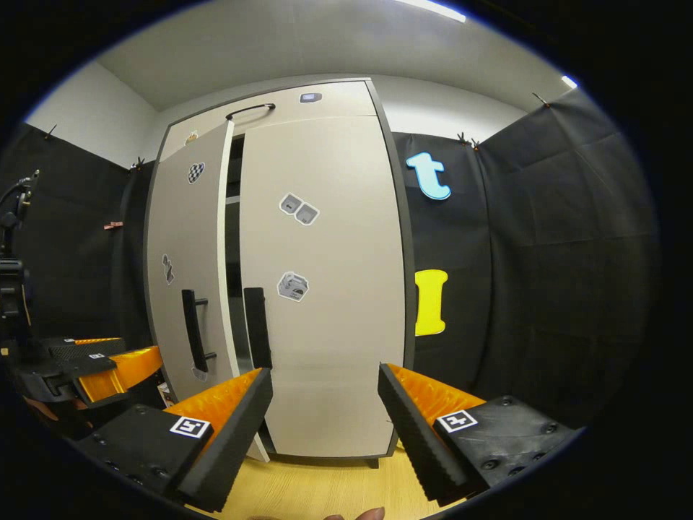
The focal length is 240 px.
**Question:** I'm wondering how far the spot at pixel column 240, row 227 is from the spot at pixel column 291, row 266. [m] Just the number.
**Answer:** 0.117

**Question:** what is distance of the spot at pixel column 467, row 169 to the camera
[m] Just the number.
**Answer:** 1.024

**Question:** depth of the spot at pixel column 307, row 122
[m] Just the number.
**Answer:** 0.353

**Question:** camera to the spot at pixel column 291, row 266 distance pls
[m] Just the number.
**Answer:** 0.343

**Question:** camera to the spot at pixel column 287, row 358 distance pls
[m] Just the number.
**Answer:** 0.337

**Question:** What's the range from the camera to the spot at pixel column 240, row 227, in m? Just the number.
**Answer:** 0.349

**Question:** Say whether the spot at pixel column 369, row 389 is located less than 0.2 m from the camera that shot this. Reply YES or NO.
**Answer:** NO

